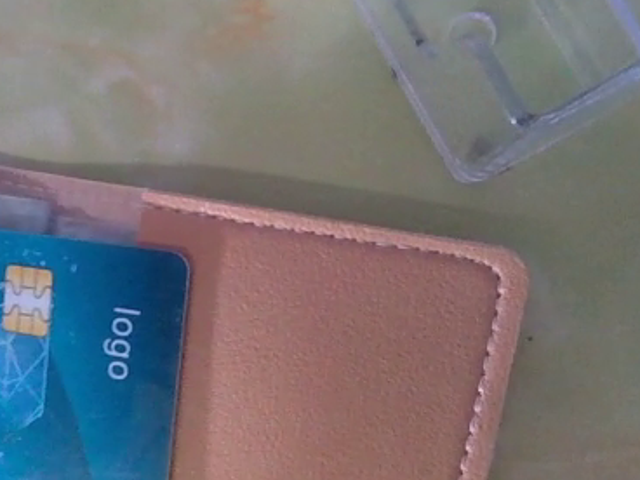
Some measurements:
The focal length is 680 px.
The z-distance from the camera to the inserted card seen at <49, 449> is 0.11 m.
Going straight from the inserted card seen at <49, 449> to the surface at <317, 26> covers 0.08 m.
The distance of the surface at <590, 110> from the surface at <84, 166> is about 0.08 m.
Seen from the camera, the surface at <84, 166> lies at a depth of 0.12 m.
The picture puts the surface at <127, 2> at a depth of 0.11 m.
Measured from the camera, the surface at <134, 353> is 0.11 m away.
